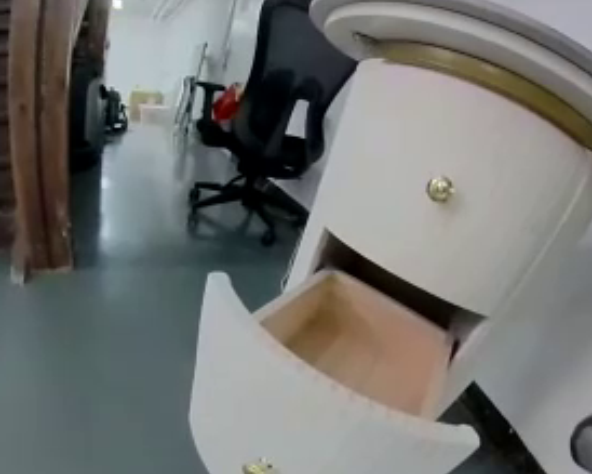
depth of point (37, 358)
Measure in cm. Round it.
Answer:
61 centimeters.
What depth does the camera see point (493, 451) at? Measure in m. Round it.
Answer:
0.76 meters.
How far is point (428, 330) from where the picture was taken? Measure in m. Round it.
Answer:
0.46 meters.
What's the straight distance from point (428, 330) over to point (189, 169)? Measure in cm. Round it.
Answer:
238 centimeters.
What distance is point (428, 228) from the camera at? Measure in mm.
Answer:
367 millimeters.
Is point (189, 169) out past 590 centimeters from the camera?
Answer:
No.
